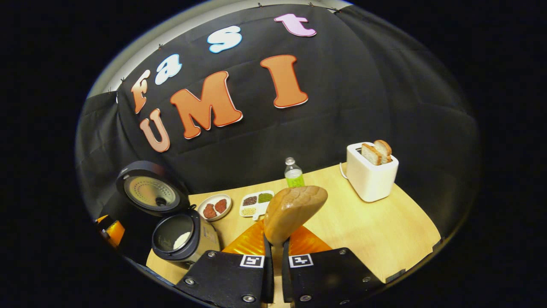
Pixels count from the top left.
### Straight-line distance, the bottle near (294, 173) to point (280, 142) in centimetres?
26.1

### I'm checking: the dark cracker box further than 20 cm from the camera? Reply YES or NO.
Not in the image.

### Checking: how far is point (247, 191) from my camera right now in centimetres?
68.9

### Report the depth value at the plate near (216, 207). Measure in centimetres.
57.6

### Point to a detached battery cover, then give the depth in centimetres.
No detached battery cover in this image.

### Where in the image can you see a toaster?
(371, 171)

